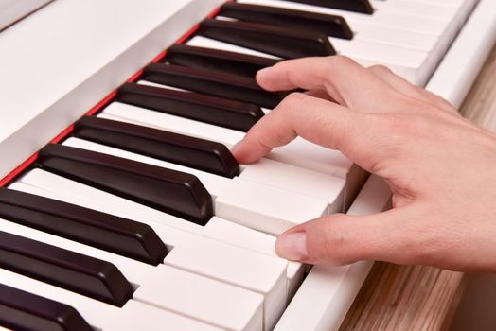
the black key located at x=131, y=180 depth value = 569 millimeters
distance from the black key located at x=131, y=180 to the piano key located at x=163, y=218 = 27 millimeters
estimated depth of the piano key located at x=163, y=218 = 557 millimeters
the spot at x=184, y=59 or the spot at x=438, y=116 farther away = the spot at x=184, y=59
